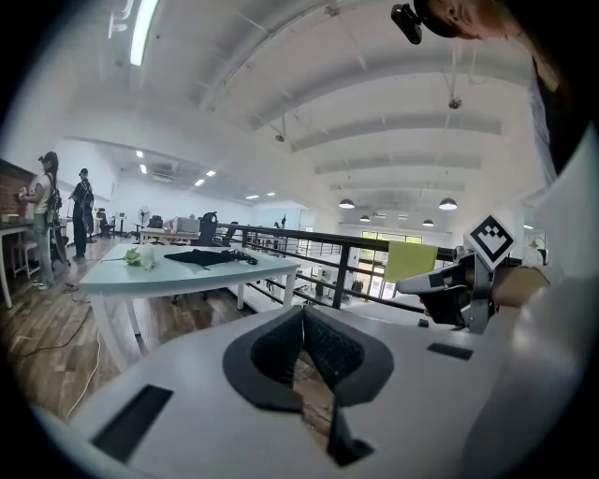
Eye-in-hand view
The segment joining the point at 241,141 and the bag at 198,257 has a length of 3.48 metres.
The camera sees the bag at 198,257 at a depth of 0.69 metres.
Of the point at 177,312 and the point at 219,270, the one with the larger depth is the point at 177,312.
